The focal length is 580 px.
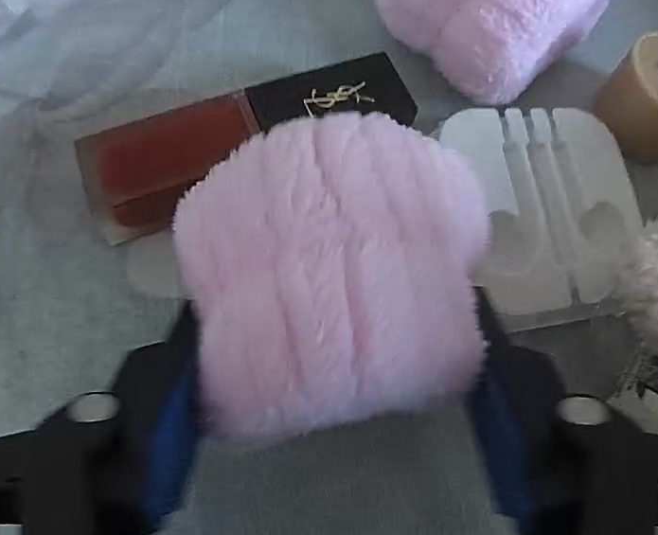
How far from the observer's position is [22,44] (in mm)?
143

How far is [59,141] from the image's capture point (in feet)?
0.46

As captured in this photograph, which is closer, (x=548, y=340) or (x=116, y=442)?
(x=116, y=442)

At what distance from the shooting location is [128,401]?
0.09m

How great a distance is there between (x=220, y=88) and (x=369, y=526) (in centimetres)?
11.9

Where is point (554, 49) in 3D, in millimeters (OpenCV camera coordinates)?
(66, -62, 152)

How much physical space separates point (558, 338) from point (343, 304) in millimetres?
73

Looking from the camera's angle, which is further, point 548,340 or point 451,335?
point 548,340

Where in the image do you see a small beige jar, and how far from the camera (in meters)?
[657, 95], 0.142 meters

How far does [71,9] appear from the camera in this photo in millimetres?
148

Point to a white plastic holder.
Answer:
[548,199]

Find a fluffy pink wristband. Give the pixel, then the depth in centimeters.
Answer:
(330,275), 9.9 centimeters

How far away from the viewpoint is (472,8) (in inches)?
5.48

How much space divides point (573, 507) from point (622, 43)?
0.17m

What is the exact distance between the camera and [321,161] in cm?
10.5

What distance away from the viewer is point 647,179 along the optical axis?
0.16 m

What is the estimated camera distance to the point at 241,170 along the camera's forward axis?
0.353ft

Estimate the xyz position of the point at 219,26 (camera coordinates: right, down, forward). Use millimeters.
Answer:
(-32, -69, 156)

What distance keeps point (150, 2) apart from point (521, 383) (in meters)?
0.14
